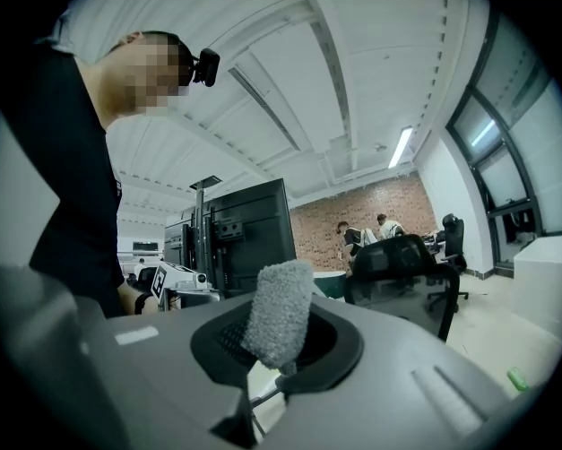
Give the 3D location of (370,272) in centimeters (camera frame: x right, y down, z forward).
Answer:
(42.2, 22.8, 54.8)

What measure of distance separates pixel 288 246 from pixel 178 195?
10.187 feet

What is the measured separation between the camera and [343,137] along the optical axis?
2.027 m

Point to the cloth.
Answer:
(279, 311)

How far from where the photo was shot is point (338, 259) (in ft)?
10.505

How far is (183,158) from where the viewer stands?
1851 millimetres

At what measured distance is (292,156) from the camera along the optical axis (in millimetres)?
2394

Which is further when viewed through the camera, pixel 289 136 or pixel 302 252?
pixel 302 252

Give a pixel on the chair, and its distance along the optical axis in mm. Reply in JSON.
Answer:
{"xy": [402, 272], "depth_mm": 440}

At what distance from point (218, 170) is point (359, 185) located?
334.2cm

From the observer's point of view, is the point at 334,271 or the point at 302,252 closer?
the point at 334,271

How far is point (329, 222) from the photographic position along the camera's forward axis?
3.437 m

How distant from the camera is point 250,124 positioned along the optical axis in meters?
1.601

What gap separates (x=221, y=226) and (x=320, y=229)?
3.084 m

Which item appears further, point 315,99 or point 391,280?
point 315,99

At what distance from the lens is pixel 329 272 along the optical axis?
306.4cm

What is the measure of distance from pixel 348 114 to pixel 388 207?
7.964 ft

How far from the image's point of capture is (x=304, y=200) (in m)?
3.832

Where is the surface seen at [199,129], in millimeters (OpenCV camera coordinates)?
(-1061, -1233, 1375)
